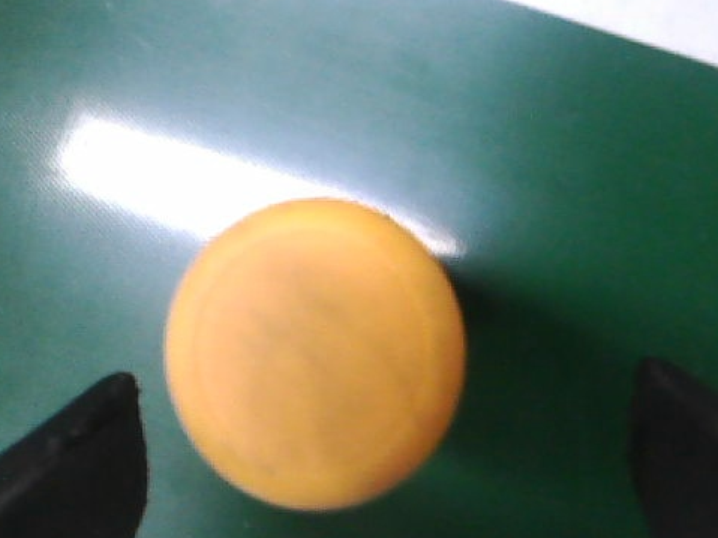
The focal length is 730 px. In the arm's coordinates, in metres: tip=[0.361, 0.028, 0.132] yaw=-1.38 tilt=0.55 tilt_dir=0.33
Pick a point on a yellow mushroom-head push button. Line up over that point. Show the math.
Yellow mushroom-head push button: pixel (314, 352)
Going straight down, the gripper lands at: (396, 423)
Offset right in the picture ~ -0.010 m
Offset up in the picture ~ 0.012 m
Picture right, in the arm's axes = (cos(yaw), sin(yaw)) = (cos(-1.38), sin(-1.38)) = (0.190, -0.982)
Picture up, in the arm's axes = (-sin(yaw), cos(yaw)) = (0.982, 0.190)
Move = offset right * picture right + offset up * picture up = -0.010 * (0.190, -0.982) + 0.012 * (0.982, 0.190) = (0.010, 0.012) m
Goal = tip + move = (0.361, 0.028) + (0.010, 0.012) = (0.371, 0.040) m
Distance to move = sqrt(0.010**2 + 0.012**2) = 0.016 m
Lined up to begin with (within 0.02 m)? 0.016 < 0.02, so yes
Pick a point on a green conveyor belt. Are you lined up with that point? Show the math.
Green conveyor belt: pixel (613, 225)
Going straight down, the gripper lands at: (396, 423)
Offset right in the picture ~ 0.045 m
Offset up in the picture ~ 0.038 m
Picture right, in the arm's axes = (cos(yaw), sin(yaw)) = (cos(-1.38), sin(-1.38)) = (0.190, -0.982)
Picture up, in the arm's axes = (-sin(yaw), cos(yaw)) = (0.982, 0.190)
Move = offset right * picture right + offset up * picture up = 0.045 * (0.190, -0.982) + 0.038 * (0.982, 0.190) = (0.046, -0.037) m
Goal = tip + move = (0.361, 0.028) + (0.046, -0.037) = (0.407, -0.009) m
Distance to move = sqrt(0.046**2 + (-0.037)**2) = 0.059 m
Lined up (within 0.02 m)? 0.059 >= 0.02, so no
